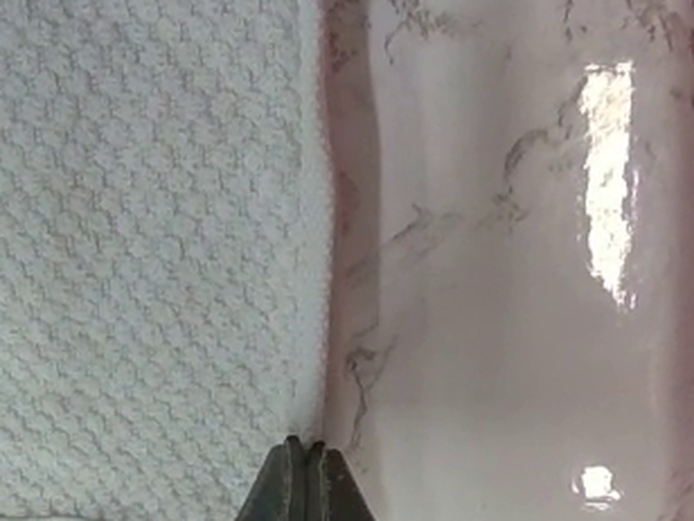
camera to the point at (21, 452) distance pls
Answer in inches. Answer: About 6.6 inches
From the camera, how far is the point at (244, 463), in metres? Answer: About 0.164 metres
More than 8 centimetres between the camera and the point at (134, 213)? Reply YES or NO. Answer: YES
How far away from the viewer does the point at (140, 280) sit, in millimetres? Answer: About 155 millimetres
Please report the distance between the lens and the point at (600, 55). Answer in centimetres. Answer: About 13.8 centimetres
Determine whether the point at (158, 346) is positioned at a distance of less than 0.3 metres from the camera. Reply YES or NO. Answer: YES
